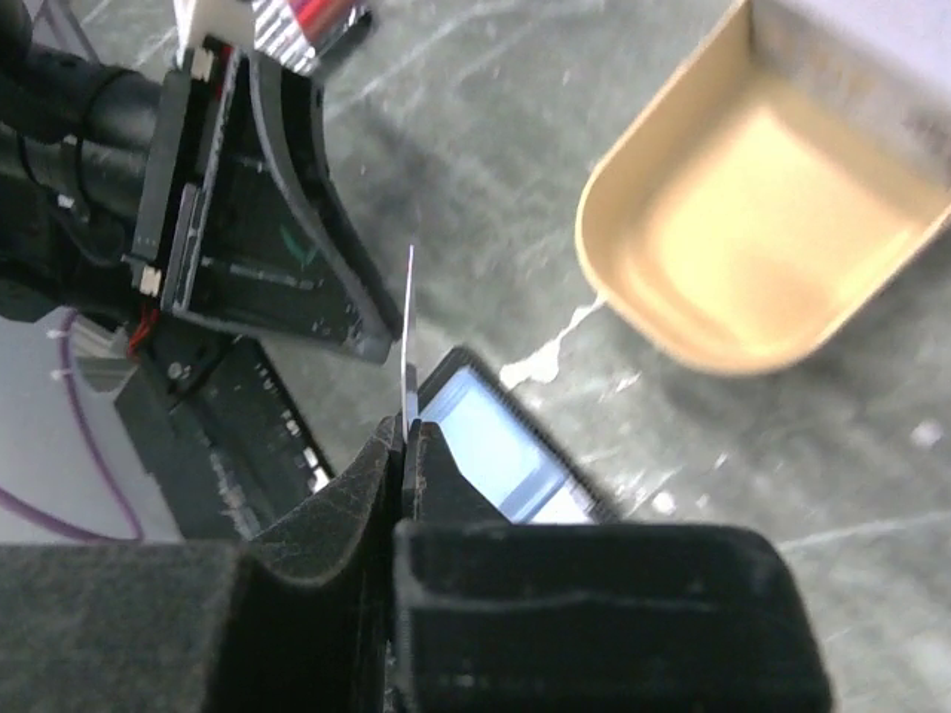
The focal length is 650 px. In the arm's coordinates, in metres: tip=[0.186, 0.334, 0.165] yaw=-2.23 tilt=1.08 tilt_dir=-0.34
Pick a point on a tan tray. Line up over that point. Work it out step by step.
Tan tray: pixel (757, 219)
Going straight down, the gripper lands at: (608, 434)
Offset right in the picture ≈ 0.064 m
Offset up in the picture ≈ 0.084 m
Picture right, in the arm's axes = (cos(yaw), sin(yaw)) = (cos(-2.23), sin(-2.23)) = (-0.612, -0.790)
Picture up, in the arm's axes = (-sin(yaw), cos(yaw)) = (0.790, -0.612)
Move = offset right × picture right + offset up × picture up = 0.064 × (-0.612, -0.790) + 0.084 × (0.790, -0.612) = (0.027, -0.102) m
Target = tip + move = (0.186, 0.334) + (0.027, -0.102) = (0.213, 0.232) m
Distance to move = √(0.027² + (-0.102)²) = 0.106 m
Lined up to begin with (within 0.02 m)? 0.106 ≥ 0.02, so no
